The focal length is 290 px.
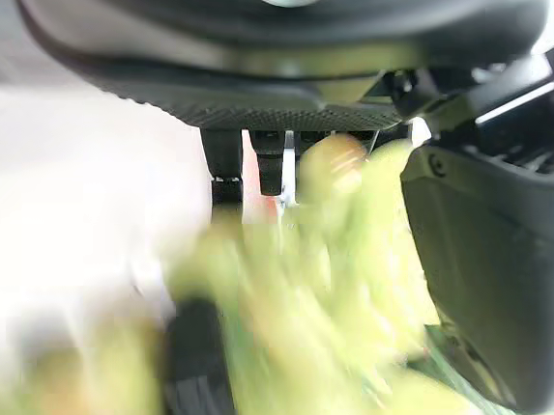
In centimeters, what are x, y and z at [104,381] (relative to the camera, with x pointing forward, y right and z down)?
(9.9, -5.8, 5.9)

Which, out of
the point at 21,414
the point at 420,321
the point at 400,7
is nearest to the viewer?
the point at 400,7

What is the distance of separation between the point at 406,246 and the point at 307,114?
0.09 metres

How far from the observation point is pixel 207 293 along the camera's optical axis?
0.391 feet

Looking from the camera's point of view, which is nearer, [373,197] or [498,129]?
[498,129]

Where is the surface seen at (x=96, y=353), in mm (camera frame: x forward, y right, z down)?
(105, -65, 53)

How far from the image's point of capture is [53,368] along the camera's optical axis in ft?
0.33

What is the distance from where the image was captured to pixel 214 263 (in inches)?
4.74

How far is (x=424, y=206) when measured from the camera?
69 mm

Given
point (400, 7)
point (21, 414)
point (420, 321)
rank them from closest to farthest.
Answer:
point (400, 7) → point (21, 414) → point (420, 321)

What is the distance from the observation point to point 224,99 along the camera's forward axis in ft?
0.20

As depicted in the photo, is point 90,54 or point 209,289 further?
point 209,289

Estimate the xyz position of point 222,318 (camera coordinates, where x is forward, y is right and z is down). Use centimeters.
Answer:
(11.5, -2.1, 4.4)

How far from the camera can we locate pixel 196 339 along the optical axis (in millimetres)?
112

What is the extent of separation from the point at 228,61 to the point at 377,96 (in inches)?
1.14

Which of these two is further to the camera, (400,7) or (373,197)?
(373,197)

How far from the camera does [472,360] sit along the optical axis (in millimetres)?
75

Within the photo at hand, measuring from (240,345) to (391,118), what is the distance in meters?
0.10

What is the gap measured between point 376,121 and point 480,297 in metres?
0.05

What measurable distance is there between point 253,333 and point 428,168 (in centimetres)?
9.0

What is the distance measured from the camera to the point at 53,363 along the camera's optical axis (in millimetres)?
102

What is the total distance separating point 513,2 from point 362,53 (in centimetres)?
2.1

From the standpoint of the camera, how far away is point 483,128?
49 mm
